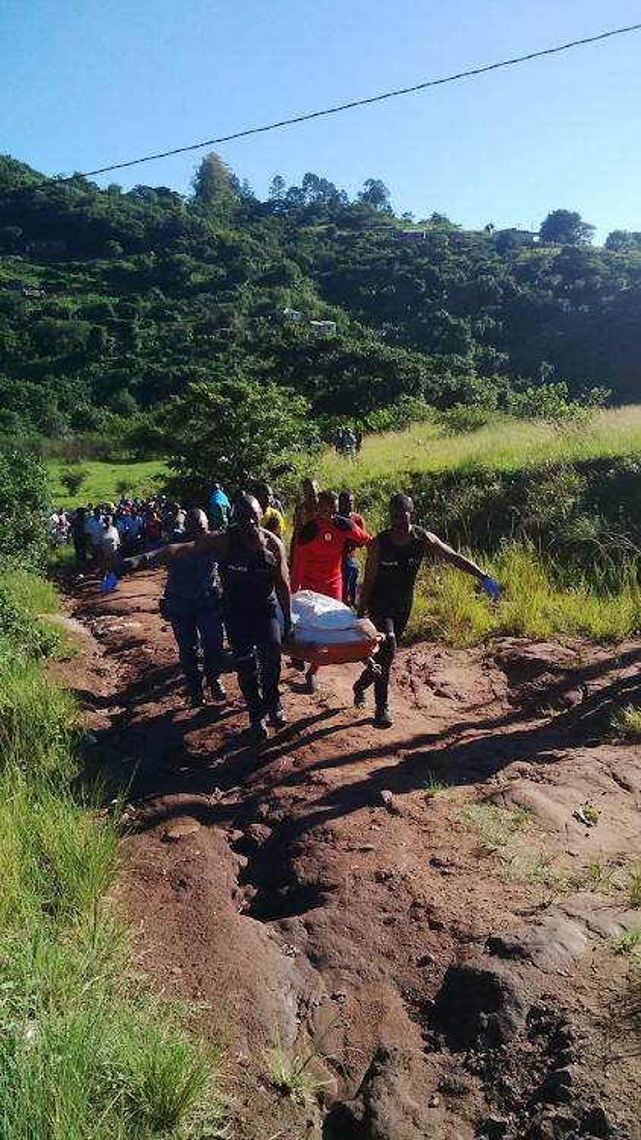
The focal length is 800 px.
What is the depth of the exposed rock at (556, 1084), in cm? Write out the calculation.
Opposite edges: (535, 1093), (572, 1093)
Physical size ≈ 11.9 cm
Apparent size = 572 - 535 = 37 px
Depth = focal length · physical size / apparent size = 800 · 11.9 / 37 = 257.3 cm
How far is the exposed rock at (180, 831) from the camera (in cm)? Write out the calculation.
Opposite edges: (163, 839), (200, 823)
Physical size ≈ 22.2 cm
Apparent size = √((200 - 163)² + (839 - 823)²) = 40 px
Depth = focal length · physical size / apparent size = 800 · 22.2 / 40 = 444.0 cm
